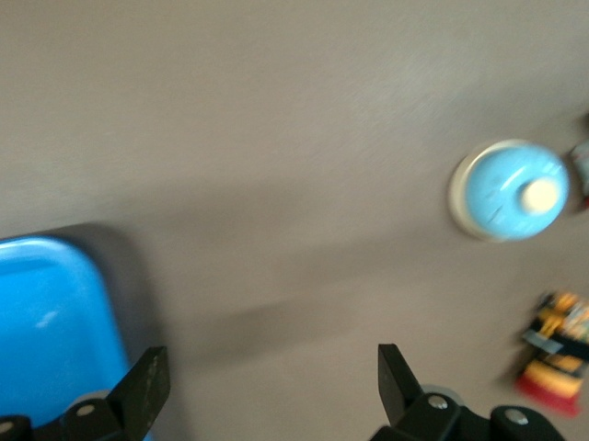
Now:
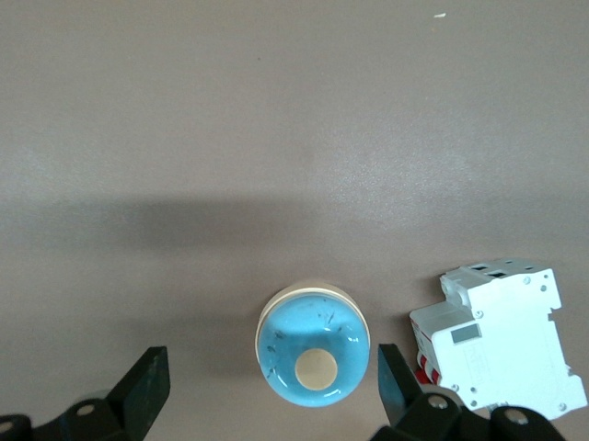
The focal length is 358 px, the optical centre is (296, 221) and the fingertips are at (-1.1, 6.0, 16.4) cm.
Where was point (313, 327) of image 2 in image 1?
[524, 166]
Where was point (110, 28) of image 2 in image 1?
out of view
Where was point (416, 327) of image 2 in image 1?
[584, 159]
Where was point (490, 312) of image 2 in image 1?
out of view
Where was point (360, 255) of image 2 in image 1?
[525, 111]
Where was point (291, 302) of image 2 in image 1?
[490, 158]
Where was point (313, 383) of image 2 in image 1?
[540, 207]
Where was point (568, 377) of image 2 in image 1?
out of view
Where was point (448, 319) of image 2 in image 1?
out of view
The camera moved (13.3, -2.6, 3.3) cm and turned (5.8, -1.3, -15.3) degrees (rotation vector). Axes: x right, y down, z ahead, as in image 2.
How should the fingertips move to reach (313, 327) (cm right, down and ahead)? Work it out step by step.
In image 1: (524, 166)
Lens distortion: small
Without the rotation = (524, 166) rotated by (-5.8, 1.3, 15.3) degrees = (537, 265)
Shift in x = 537 - 313 = 224 px
Pixels from centre = 537 - 296 = 241 px
Depth = (focal length · move right - pixels from centre · move ahead) / shift = (358 · 13.3 - 241 · 3.3) / 224 = (4761.4 - 795.3) / 224 = 3966.1 / 224 = 17.7 cm
Right of the camera = (x - centre x) · depth / focal length = (313 - 296) · 17.7 / 358 = 0.8 cm
Down from the camera = (y - centre y) · depth / focal length = (327 - 221) · 17.7 / 358 = 5.2 cm
Offset = (right, down, depth) - fingertips = (0.8, 5.2, 17.7) - (-1.1, 6.0, 16.4) = (1.9, -0.8, 1.3) cm
Between the fingers? maybe
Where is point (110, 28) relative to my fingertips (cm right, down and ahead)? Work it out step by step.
In image 1: out of view, so can't triangulate
Estimated depth ≈ 19.5 cm
Right of the camera ≈ -10.3 cm
Down from the camera ≈ -10.7 cm
Offset = (right, down, depth) - fingertips = (-10.3, -10.7, 19.5) - (-1.1, 6.0, 16.4) = (-9.2, -16.7, 3.1) cm
Between the fingers? no
